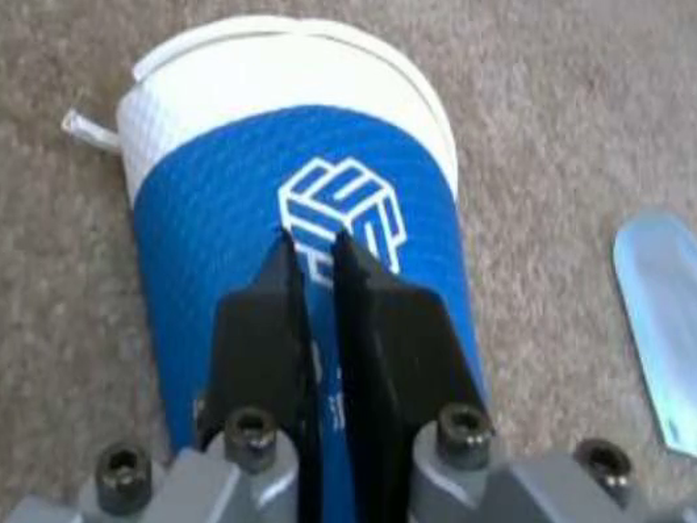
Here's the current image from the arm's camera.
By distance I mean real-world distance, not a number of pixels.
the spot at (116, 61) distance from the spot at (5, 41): 3.2 cm
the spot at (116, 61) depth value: 18.4 cm
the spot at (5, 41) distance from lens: 16.2 cm
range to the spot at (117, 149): 17.1 cm
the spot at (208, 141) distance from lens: 15.7 cm
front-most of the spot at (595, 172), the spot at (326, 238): The spot at (326, 238)
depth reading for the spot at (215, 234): 14.9 cm
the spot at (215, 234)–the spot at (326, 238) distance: 2.7 cm
